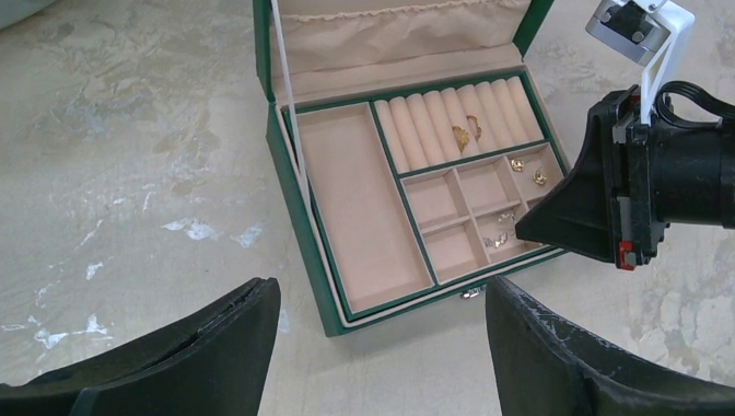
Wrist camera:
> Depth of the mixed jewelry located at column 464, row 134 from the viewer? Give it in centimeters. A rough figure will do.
The camera is 37 cm from the mixed jewelry located at column 464, row 134.
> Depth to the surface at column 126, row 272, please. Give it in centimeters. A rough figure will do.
Close to 34 cm.
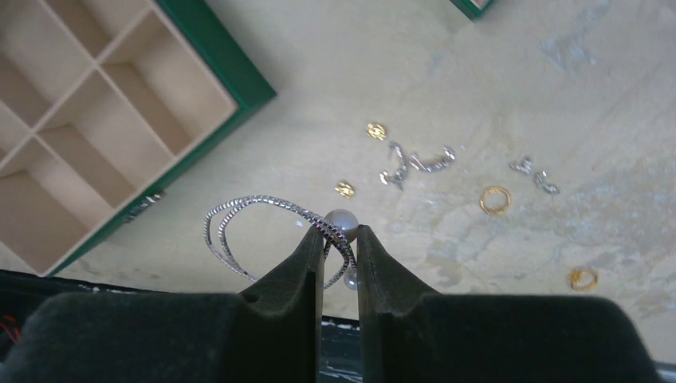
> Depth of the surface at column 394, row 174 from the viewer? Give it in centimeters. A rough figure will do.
The camera is 27 cm from the surface at column 394, row 174.
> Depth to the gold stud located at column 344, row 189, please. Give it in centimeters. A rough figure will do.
Close to 28 cm.
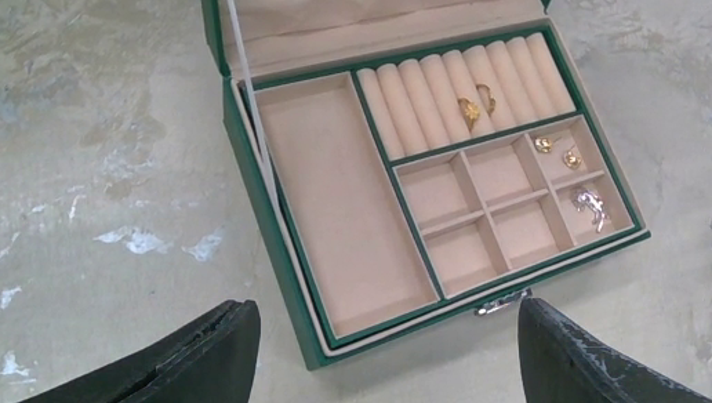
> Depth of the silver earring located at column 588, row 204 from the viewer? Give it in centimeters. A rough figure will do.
The camera is 38 cm from the silver earring located at column 588, row 204.
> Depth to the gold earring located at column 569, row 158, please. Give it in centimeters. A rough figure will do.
Close to 39 cm.
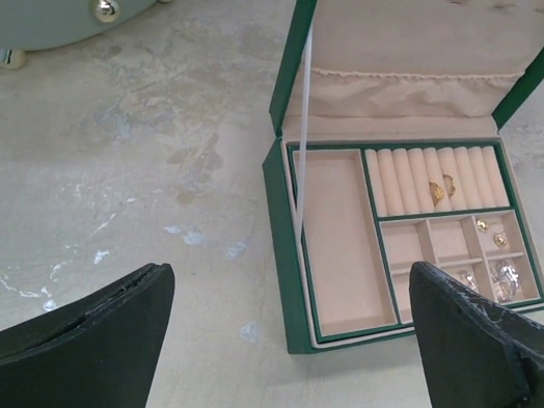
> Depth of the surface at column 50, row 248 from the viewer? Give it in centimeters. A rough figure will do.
The camera is 36 cm from the surface at column 50, row 248.
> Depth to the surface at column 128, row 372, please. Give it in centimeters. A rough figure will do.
Close to 12 cm.
